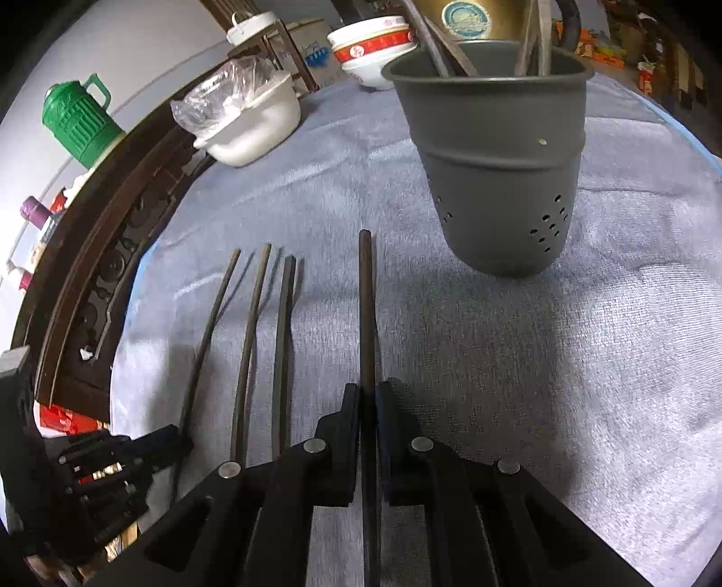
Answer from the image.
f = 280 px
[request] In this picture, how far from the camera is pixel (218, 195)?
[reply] About 334 mm.
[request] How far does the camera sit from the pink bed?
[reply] I can't answer that: there isn't a pink bed in the photo.
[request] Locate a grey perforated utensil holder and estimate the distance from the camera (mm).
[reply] (496, 180), 78 mm
